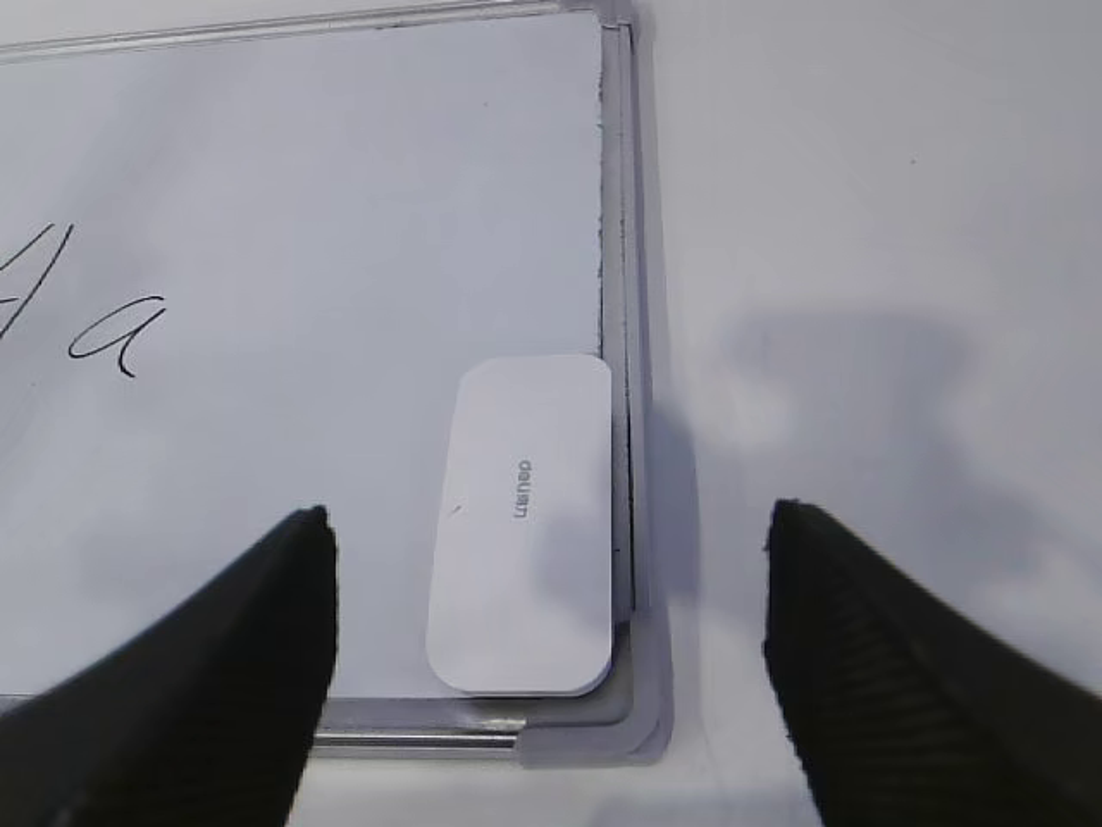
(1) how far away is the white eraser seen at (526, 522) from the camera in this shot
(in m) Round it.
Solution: Maybe 0.29 metres.
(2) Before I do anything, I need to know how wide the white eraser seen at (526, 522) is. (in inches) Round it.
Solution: Just about 2 inches.
